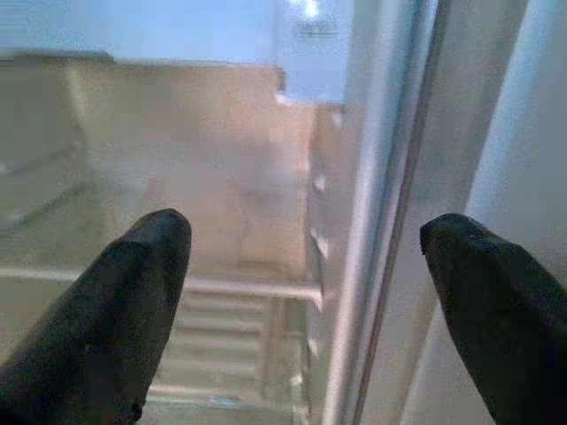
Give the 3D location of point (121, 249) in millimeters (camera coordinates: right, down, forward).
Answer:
(-33, 8, 73)

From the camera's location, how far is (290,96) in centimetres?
23.6

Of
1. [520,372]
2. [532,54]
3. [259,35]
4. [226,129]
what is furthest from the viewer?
[226,129]

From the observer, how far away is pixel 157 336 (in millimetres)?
77

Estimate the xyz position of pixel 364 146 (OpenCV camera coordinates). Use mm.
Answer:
(40, -31, 175)

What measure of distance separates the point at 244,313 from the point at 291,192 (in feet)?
0.62

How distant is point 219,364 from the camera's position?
17.92 inches

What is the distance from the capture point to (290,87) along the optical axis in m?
0.23

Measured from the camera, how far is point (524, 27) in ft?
0.35

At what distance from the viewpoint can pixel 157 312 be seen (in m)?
0.08

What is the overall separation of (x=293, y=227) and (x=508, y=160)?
17.51 inches

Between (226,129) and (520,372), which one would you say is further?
(226,129)

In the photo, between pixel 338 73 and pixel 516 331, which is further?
pixel 338 73

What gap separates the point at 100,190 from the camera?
1.775ft

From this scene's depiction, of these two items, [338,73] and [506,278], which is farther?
[338,73]

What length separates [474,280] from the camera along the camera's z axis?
0.08 metres

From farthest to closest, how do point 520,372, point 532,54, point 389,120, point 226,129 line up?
point 226,129, point 389,120, point 532,54, point 520,372

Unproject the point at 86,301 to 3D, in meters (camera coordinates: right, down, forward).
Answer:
(-0.033, 0.015, 0.060)

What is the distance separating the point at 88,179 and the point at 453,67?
53.0 cm

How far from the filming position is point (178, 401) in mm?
421

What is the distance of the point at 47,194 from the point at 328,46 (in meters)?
0.42

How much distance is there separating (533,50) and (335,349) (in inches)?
7.69

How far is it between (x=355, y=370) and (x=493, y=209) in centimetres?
15.6
